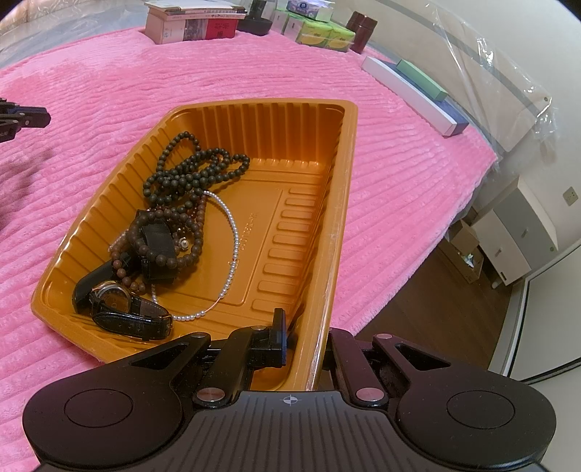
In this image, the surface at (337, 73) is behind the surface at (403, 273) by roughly 28.9 centimetres.
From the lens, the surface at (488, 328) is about 106.6 centimetres away.
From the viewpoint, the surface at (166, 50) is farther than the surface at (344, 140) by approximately 25.5 centimetres.
